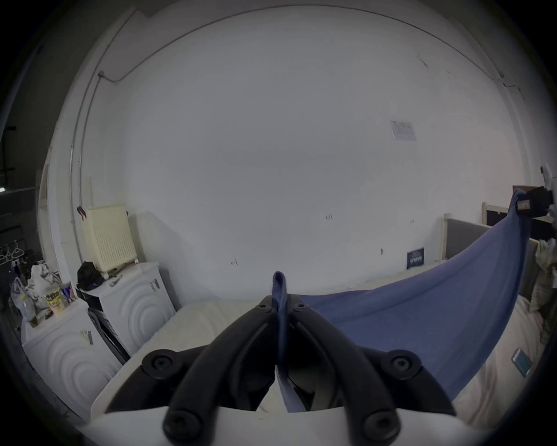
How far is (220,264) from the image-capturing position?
105.8 cm

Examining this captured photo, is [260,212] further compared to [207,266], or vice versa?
[207,266]

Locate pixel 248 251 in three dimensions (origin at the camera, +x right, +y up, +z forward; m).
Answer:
(-0.194, -0.175, 1.025)

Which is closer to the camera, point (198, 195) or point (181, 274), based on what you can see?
point (198, 195)

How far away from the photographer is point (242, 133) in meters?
0.917

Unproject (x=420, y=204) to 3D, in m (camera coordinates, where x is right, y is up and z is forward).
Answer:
(0.990, 0.131, 0.873)

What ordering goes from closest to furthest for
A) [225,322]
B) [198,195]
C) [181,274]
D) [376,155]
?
[225,322] → [376,155] → [198,195] → [181,274]

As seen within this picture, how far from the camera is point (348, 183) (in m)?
0.909

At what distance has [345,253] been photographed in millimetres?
970

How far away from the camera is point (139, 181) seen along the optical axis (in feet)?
3.389

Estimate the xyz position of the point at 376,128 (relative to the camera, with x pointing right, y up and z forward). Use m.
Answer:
(0.629, 0.614, 0.833)

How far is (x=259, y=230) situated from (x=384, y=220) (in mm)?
797

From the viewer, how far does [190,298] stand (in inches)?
44.65

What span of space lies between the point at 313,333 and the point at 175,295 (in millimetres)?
1517

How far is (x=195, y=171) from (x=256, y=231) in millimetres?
574

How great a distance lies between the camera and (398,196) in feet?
2.909

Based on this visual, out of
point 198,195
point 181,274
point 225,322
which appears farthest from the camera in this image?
point 181,274

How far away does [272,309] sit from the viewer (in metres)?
0.091

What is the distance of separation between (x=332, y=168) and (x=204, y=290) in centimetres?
122.3

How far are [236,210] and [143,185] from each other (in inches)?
34.46

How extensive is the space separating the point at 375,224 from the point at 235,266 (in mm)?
945

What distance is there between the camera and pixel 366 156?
872 mm

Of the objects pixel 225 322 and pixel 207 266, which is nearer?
pixel 225 322
